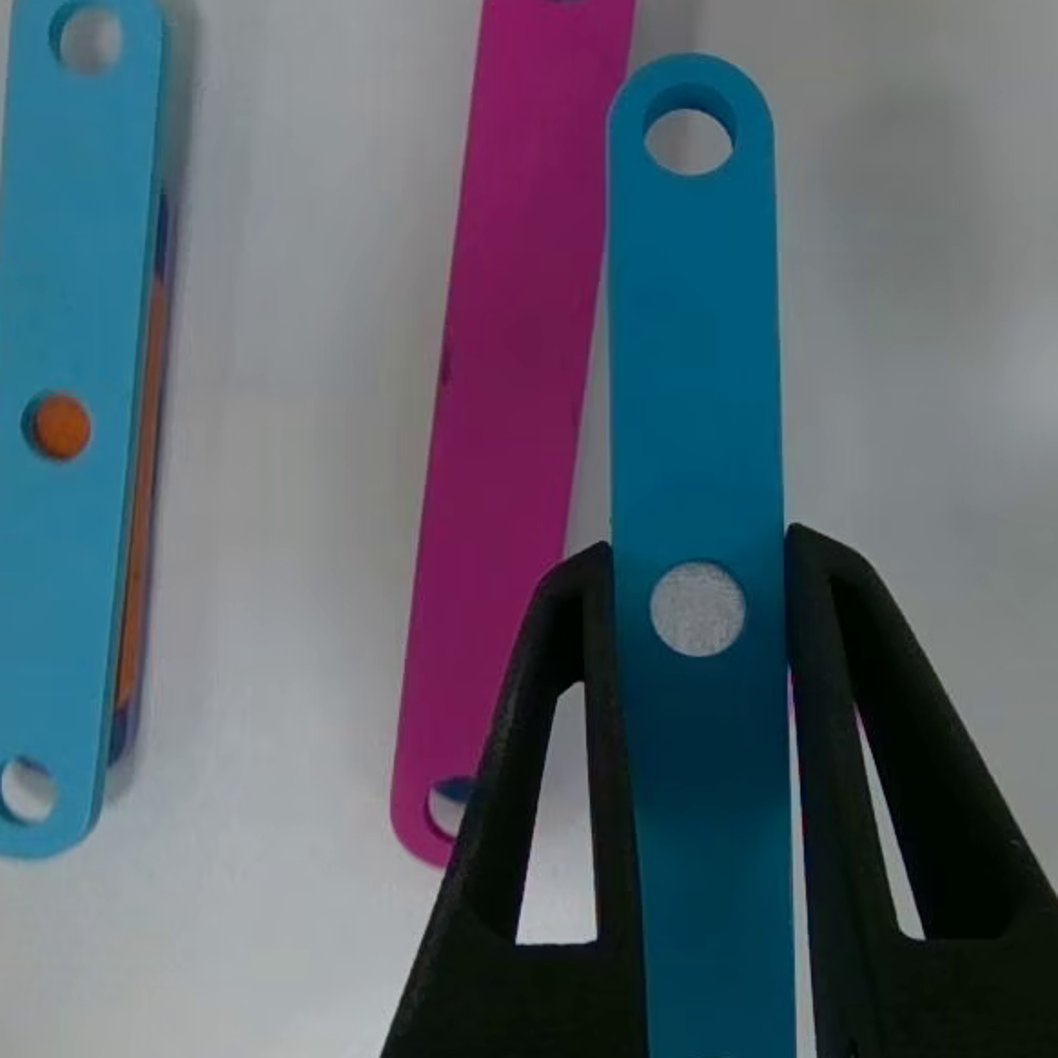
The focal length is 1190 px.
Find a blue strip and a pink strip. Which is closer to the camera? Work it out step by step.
Blue strip: at (697, 418), depth ~ 12.7 cm
Pink strip: at (509, 418), depth ~ 15.7 cm
Comparison: 12.7 < 15.7
Closer to the camera: blue strip
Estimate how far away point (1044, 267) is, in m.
0.165
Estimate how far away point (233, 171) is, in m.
0.165
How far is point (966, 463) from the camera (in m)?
0.168
